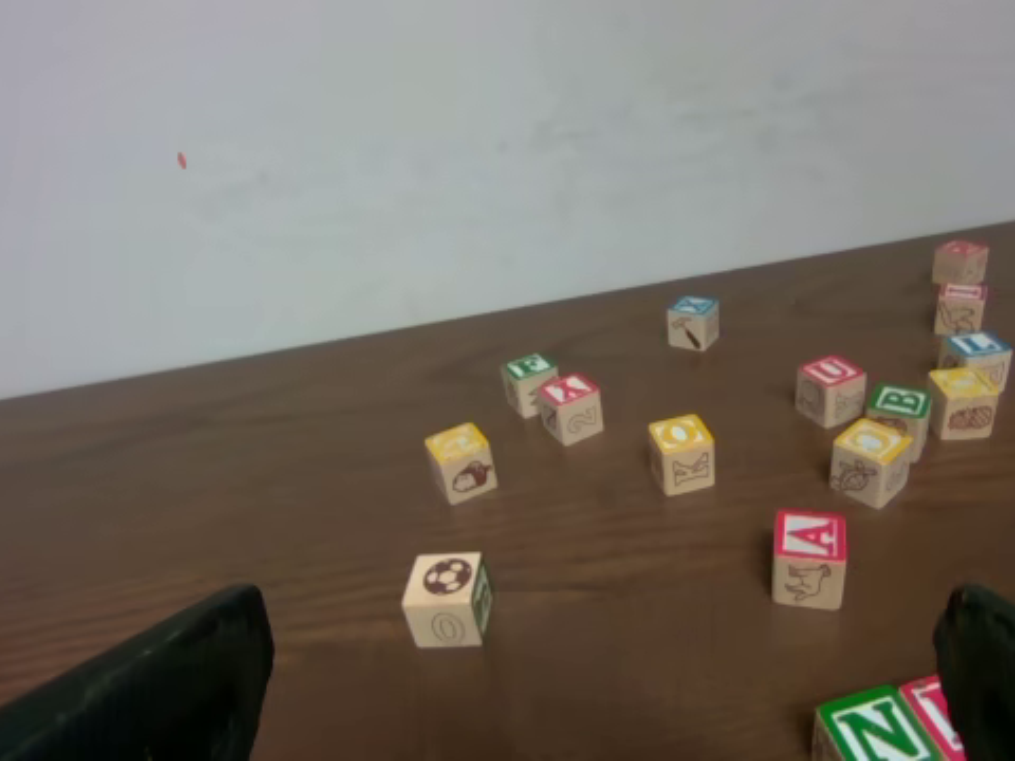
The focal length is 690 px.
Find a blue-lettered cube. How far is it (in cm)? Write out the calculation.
Pixel: (975, 349)
Edges: (945, 343), (1010, 367)
Size in the image = sqrt((1010 - 945)^2 + (367 - 343)^2) = 69 px
Physical size ≈ 4.0 cm
Depth = focal length * physical size / size in the image = 690 * 4.0 / 69 = 40.0 cm
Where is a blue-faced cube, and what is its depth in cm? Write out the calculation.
Pixel: (692, 316)
Edges: (692, 297), (692, 349)
Size in the image = 349 - 297 = 52 px
Physical size ≈ 4.0 cm
Depth = focal length * physical size / size in the image = 690 * 4.0 / 52 = 53.1 cm
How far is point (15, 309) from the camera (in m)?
0.554
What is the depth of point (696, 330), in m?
0.516
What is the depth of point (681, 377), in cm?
49.2
